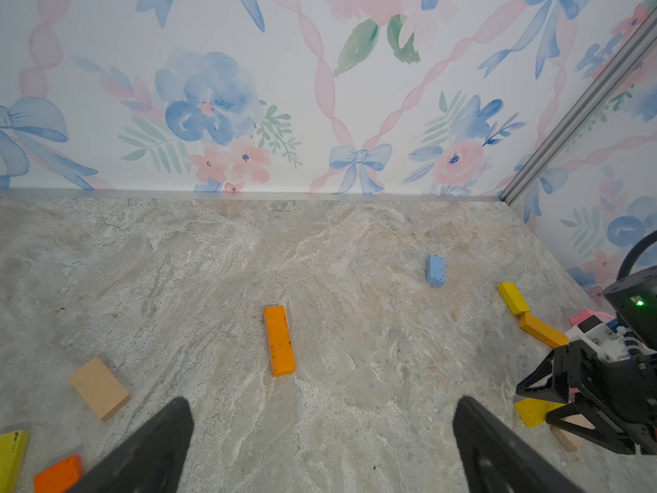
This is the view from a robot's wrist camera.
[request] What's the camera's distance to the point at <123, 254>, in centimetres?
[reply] That's 39.6 cm.
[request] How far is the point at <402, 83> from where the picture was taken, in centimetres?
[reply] 50.2 cm or so.
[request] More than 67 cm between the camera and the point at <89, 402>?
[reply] Nope.
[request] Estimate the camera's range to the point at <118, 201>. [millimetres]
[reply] I'd estimate 452 mm.
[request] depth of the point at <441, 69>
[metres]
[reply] That's 0.503 m.
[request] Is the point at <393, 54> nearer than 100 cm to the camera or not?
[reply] Yep.
